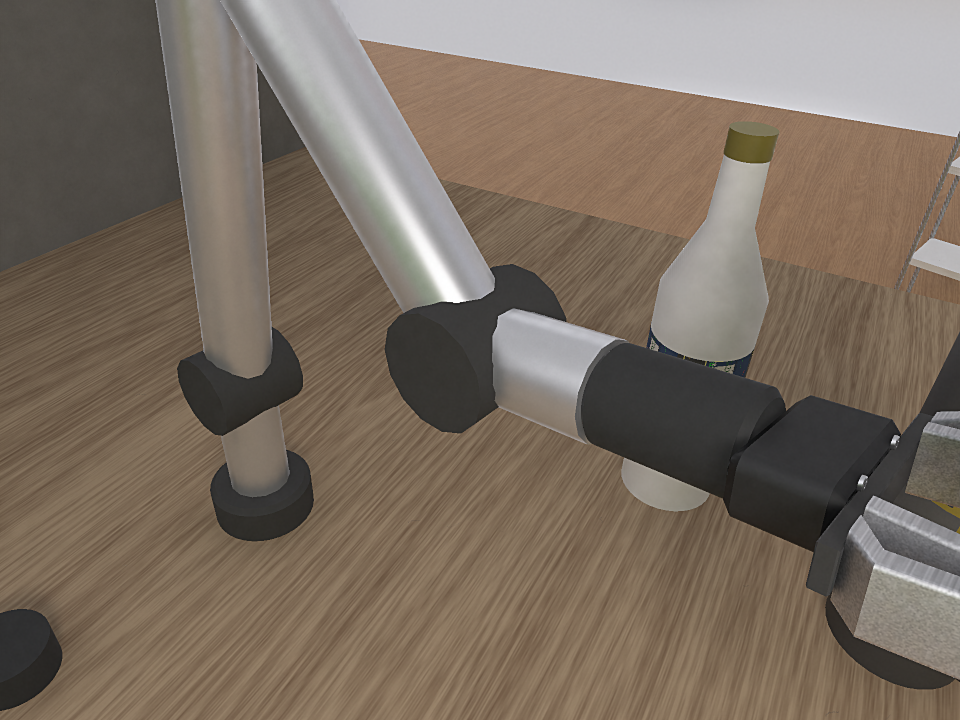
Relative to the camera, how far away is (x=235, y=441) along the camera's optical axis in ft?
1.661

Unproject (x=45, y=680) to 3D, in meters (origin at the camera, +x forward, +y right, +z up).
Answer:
(0.444, -0.269, -0.199)

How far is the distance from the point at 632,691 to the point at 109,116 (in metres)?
0.921

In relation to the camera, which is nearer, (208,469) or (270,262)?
(208,469)

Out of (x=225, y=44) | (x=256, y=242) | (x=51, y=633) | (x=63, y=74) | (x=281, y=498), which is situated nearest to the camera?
(x=225, y=44)

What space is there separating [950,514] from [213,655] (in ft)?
1.486

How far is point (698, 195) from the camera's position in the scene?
9.793ft

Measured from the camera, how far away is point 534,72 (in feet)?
15.186

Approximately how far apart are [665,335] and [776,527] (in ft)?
1.015

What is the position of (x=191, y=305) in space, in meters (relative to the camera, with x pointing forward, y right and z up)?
(0.825, -0.332, 0.063)

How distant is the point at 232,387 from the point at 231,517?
4.70 inches

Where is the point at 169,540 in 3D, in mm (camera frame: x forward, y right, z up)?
(544, -236, -137)

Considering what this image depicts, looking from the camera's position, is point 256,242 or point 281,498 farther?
point 281,498

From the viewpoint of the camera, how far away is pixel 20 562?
523 millimetres

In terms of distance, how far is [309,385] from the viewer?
0.709m

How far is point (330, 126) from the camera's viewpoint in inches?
11.68

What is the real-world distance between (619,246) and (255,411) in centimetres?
64.2

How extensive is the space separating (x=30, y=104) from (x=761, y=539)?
3.007 feet

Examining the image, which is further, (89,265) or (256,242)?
(89,265)

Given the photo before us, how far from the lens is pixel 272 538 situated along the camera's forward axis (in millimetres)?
544

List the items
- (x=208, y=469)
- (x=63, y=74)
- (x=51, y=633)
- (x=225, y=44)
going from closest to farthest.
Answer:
(x=225, y=44), (x=51, y=633), (x=208, y=469), (x=63, y=74)

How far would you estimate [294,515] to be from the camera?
54.6 cm

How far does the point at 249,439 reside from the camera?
50.5cm
